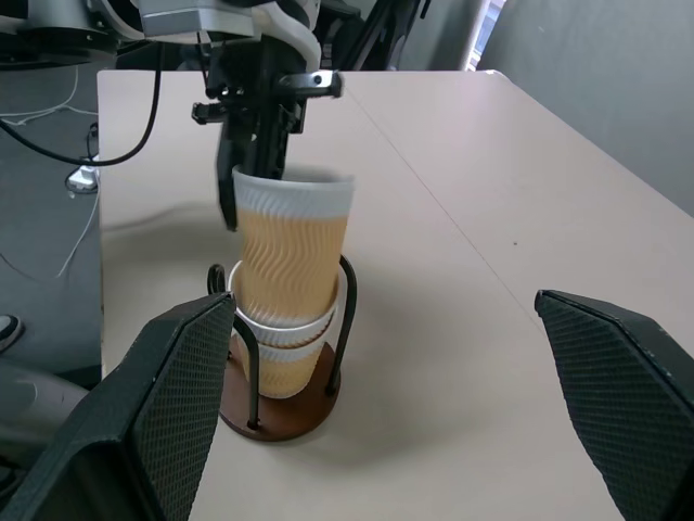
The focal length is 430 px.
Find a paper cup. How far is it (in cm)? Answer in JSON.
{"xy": [293, 217], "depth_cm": 22.0}
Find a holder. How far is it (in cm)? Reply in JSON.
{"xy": [256, 417], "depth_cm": 30.1}
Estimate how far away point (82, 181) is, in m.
1.46
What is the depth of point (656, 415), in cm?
6.4
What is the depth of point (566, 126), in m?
0.82
